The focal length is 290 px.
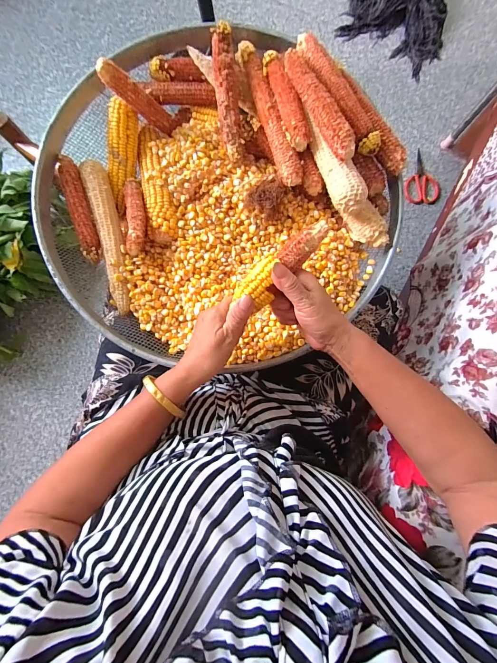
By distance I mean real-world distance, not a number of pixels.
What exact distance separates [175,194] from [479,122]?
2.827 feet

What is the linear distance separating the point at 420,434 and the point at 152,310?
0.366 m

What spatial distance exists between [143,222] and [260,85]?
0.257 m

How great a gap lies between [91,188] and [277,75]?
308mm

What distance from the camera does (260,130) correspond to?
16.82 inches

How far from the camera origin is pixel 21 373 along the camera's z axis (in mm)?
812

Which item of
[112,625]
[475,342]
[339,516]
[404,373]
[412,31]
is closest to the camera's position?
[112,625]

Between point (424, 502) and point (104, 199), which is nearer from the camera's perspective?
point (424, 502)

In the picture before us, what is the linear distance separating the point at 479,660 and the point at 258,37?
69.6 centimetres

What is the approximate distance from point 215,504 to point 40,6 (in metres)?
1.548

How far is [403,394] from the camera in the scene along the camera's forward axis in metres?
0.306

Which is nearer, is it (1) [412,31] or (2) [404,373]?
(2) [404,373]

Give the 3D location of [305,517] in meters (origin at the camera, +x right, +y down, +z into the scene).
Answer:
(0.043, 0.139, 0.217)

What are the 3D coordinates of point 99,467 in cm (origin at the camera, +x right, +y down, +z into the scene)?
(-14.5, 13.2, 28.2)

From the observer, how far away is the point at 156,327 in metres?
0.426

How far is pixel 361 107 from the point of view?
0.381m

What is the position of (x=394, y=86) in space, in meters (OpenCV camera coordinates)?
(0.452, -0.756, 0.896)

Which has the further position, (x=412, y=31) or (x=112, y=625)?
(x=412, y=31)

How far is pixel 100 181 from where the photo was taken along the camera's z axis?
0.431 metres

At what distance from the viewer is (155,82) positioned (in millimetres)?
432

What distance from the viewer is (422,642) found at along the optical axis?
0.549ft

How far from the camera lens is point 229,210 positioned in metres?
0.448

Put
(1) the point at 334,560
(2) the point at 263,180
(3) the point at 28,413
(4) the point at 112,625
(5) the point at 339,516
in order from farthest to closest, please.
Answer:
(3) the point at 28,413
(2) the point at 263,180
(5) the point at 339,516
(1) the point at 334,560
(4) the point at 112,625
